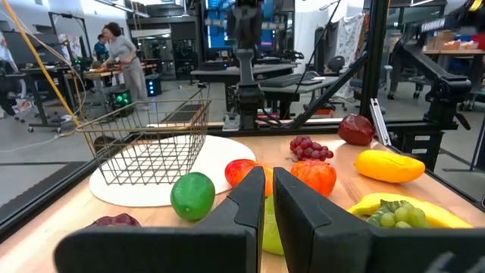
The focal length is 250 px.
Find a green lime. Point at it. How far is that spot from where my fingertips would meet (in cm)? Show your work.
Where the fingertips would meet: pixel (267, 181), depth ~ 11.0 cm
Green lime: pixel (192, 194), depth ~ 35.5 cm
Forward = object depth - fingertip depth = 35.5 - 11.0 = 24.5 cm
Right of the fingertips ~ -8.5 cm
Down from the fingertips ~ 6.2 cm
Total distance = sqrt(forward**2 + right**2 + down**2) = sqrt(24.5**2 + (-8.5)**2 + 6.2**2) = 26.7 cm
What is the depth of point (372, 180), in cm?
47.7
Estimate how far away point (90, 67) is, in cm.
457.3
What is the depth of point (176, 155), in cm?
61.6
